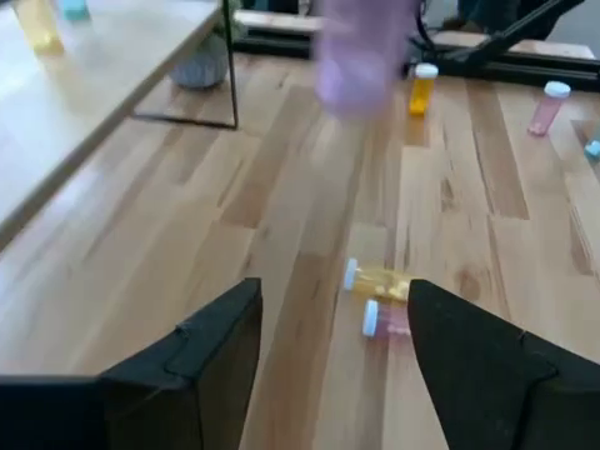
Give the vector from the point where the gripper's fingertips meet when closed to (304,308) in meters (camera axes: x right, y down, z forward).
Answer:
(-0.008, 0.048, 0.222)

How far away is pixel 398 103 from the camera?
1.847ft

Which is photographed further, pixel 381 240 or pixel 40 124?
pixel 381 240

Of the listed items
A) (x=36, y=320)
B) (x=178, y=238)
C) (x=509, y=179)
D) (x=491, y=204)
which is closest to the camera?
(x=36, y=320)

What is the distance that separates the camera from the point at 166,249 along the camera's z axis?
37.3 cm

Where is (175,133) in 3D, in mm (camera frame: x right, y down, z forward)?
(-154, -114, 504)

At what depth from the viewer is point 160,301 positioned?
334 millimetres

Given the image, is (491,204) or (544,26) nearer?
(491,204)

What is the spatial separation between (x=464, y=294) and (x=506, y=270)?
0.172 feet

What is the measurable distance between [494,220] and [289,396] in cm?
26.8

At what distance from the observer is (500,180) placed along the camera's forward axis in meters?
0.45

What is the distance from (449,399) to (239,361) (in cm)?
4.4

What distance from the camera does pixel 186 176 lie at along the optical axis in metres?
0.45

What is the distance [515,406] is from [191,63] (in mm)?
571

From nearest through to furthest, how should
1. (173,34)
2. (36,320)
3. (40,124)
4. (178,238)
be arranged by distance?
(40,124), (36,320), (173,34), (178,238)

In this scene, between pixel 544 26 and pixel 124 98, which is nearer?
pixel 124 98

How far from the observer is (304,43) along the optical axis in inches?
25.92

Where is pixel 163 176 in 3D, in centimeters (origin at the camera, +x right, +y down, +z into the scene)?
(-15.0, -5.3, 44.5)

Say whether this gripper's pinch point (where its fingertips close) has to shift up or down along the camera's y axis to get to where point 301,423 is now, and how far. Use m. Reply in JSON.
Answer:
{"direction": "down", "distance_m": 0.113}

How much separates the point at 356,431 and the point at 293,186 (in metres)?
0.25

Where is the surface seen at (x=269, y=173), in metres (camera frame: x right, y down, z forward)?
(-0.034, -0.057, 0.451)

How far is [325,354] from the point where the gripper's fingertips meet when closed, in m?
0.21

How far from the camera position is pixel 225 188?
433 mm

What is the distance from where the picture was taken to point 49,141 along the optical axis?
0.774 feet

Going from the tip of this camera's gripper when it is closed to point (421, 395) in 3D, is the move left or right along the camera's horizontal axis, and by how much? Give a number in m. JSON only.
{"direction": "right", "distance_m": 0.074}

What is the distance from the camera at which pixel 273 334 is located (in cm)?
31.5

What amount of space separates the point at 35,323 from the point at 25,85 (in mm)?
179
